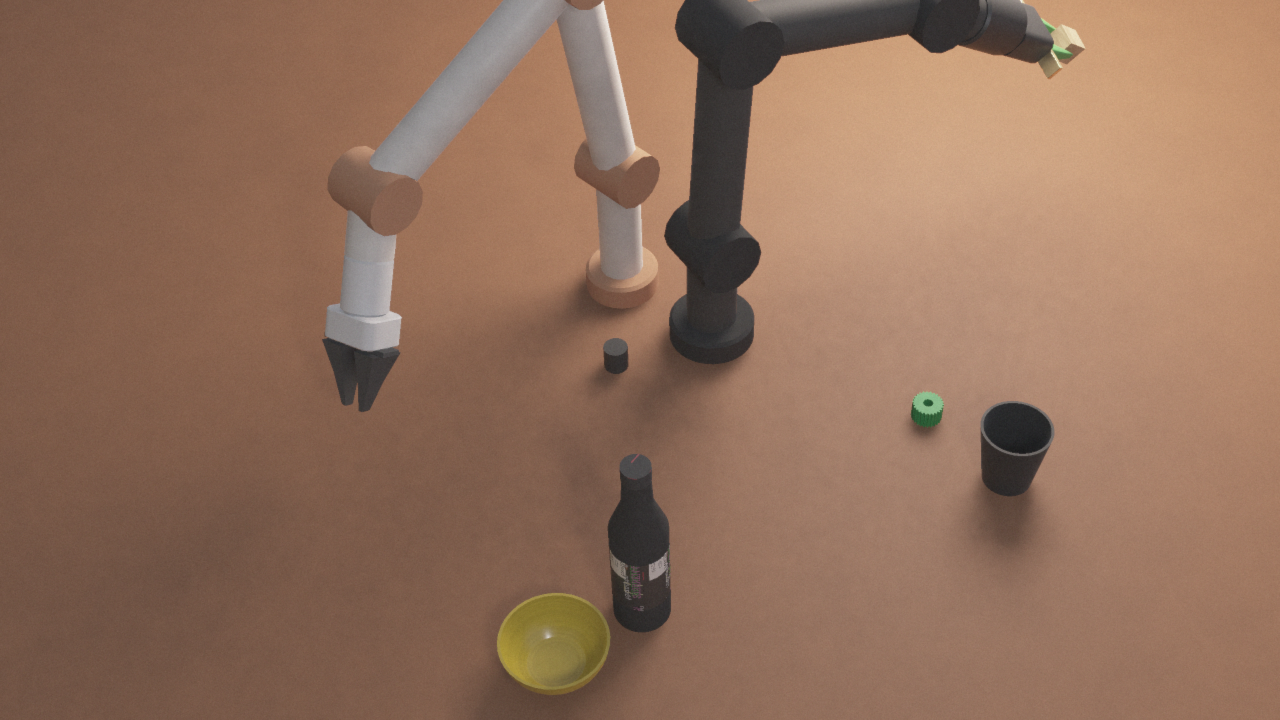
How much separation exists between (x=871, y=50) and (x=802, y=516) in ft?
2.824

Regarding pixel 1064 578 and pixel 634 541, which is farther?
pixel 1064 578

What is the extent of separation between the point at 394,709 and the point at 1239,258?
1170 mm

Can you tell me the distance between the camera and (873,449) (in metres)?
1.755

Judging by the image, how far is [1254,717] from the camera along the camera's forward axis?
1512mm

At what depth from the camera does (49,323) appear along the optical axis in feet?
6.334

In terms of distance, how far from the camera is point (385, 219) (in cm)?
160.9

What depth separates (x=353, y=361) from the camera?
1.690m

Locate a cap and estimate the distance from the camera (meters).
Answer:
(615, 355), 1.823 meters

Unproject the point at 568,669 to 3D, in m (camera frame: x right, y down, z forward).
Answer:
(-0.072, 0.310, 1.566)

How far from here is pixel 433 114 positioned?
1585mm

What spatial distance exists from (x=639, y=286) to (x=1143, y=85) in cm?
82.3

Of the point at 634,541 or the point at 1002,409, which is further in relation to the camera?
the point at 1002,409

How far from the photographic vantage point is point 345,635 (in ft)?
5.267

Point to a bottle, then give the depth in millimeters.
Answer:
(639, 551), 1497 millimeters

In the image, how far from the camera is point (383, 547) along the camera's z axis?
1.681 meters

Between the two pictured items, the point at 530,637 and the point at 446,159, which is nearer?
the point at 530,637

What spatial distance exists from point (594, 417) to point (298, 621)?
407mm

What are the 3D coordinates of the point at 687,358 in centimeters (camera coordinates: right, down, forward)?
(5.6, -0.2, 185.4)
